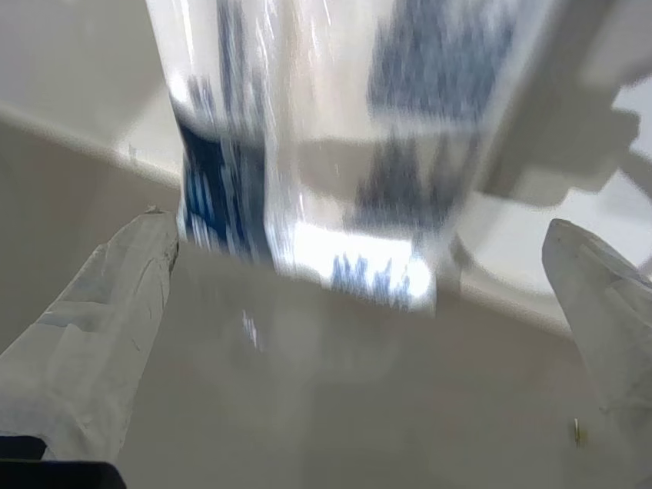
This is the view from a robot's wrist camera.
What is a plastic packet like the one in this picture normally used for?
It is normally used to hold and protect a product until it is opened.
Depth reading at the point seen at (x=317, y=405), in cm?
19.0 centimetres
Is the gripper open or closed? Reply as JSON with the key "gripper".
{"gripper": "open"}
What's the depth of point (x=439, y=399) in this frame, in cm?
19.6 centimetres
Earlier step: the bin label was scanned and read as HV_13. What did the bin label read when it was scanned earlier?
The bin label read HV_13.
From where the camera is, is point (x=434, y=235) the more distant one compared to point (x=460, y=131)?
yes
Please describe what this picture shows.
A blurry, shiny plastic packet with dark blue markings is seen over a plain greyish surface, with two pale wrapped gripper fingers on either side and a white area behind.
